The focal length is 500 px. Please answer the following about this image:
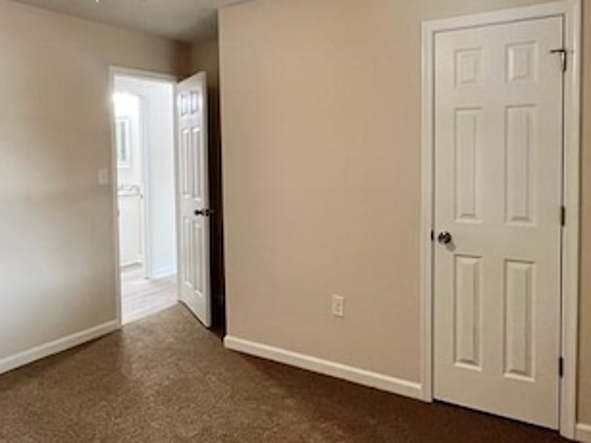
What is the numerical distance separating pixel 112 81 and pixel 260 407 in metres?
2.53

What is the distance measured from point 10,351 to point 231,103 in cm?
214

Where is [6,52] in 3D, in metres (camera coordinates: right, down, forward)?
(-1.83, -1.07, 3.00)

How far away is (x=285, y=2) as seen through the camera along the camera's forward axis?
2986 millimetres

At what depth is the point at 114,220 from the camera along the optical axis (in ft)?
12.6

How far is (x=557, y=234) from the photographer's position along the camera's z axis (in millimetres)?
2403

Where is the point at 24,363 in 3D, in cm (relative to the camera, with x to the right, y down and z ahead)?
(-177, 90, 329)

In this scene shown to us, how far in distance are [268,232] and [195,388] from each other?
1029 millimetres

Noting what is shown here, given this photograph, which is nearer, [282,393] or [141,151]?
[282,393]

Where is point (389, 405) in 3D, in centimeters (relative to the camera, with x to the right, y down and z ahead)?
(49, 95, 281)

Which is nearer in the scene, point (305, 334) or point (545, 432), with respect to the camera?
point (545, 432)

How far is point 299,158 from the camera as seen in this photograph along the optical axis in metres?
3.09

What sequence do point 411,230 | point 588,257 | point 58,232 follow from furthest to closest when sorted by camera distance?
point 58,232 > point 411,230 > point 588,257

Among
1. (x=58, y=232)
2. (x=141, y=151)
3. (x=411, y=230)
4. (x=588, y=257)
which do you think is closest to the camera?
(x=588, y=257)

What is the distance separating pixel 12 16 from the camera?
3.00m

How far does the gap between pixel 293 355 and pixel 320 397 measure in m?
0.47

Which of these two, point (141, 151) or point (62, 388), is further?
point (141, 151)

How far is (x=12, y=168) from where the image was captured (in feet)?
10.3

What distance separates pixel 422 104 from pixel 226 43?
4.73 feet

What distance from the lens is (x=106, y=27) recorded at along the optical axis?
3.58 m

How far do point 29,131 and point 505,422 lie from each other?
3.24m

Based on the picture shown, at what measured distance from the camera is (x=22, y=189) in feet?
10.5

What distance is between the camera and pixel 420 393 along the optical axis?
2860 millimetres
